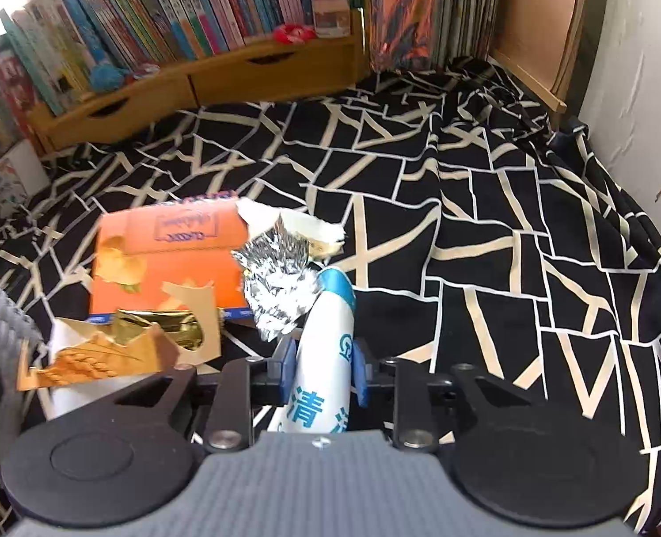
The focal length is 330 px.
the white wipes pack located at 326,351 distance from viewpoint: 12 centimeters
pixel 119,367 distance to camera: 16 centimeters
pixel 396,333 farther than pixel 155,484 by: 16 centimeters
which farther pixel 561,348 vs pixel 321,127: Pixel 321,127
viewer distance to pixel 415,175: 29 centimeters
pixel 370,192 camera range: 28 centimeters
